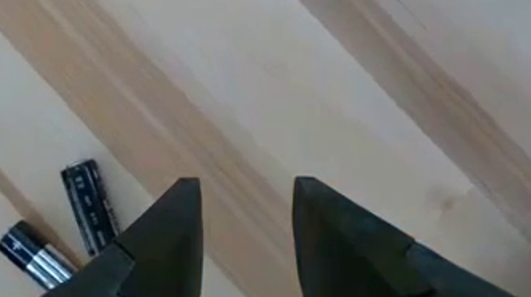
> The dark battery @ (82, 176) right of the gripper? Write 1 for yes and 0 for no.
0
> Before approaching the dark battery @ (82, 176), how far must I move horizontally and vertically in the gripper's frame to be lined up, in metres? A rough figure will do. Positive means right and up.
(-0.05, -0.03)
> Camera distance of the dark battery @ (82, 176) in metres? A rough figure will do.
0.20
